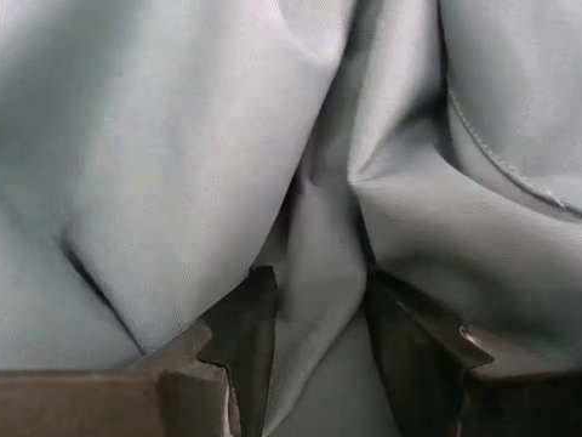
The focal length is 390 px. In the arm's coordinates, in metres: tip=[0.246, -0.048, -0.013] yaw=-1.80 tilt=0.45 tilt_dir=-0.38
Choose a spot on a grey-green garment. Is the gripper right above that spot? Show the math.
Grey-green garment: at (318, 231)
Spot straight below the gripper: (318, 290)
Error right in the image ≈ -0.001 m
Error up in the image ≈ 0.016 m
Image right, in the arm's axes = (cos(yaw), sin(yaw)) = (cos(-1.80), sin(-1.80)) = (-0.227, -0.974)
Image up, in the arm's axes = (-sin(yaw), cos(yaw)) = (0.974, -0.227)
Move = error right * image right + error up * image up = -0.001 * (-0.227, -0.974) + 0.016 * (0.974, -0.227) = (0.016, -0.003) m
Target = tip + move = (0.246, -0.048) + (0.016, -0.003) = (0.262, -0.051) m
Distance to move = sqrt(0.016^2 + (-0.003)^2) = 0.016 m
Lined up (within 0.02 m)? 0.016 < 0.02, so yes
